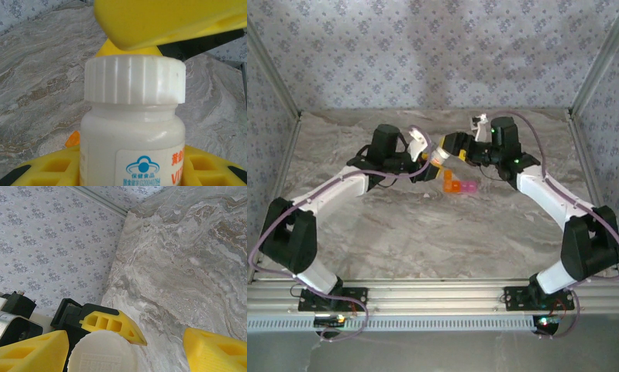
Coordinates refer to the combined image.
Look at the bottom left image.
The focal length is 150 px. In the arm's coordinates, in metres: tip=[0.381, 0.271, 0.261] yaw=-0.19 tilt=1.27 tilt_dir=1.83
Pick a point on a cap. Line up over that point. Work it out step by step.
Cap: at (102, 352)
Going straight down, the gripper lands at: (128, 336)
Gap right in the image ≈ -0.014 m
Gap up in the image ≈ -0.008 m
Image right, in the arm's axes = (cos(yaw), sin(yaw)) = (cos(-0.19), sin(-0.19)) = (0.982, -0.189)
Image up, in the arm's axes = (-sin(yaw), cos(yaw)) = (0.189, 0.982)
Move = gap right × image right + gap up × image up = -0.014 × (0.982, -0.189) + (-0.008) × (0.189, 0.982) = (-0.015, -0.005) m
New position = tip + move = (0.381, 0.271) + (-0.015, -0.005) = (0.366, 0.266) m
Length of the move = √((-0.015)² + (-0.005)²) = 0.016 m
Already lined up (within 0.02 m)? 0.016 < 0.02, so yes
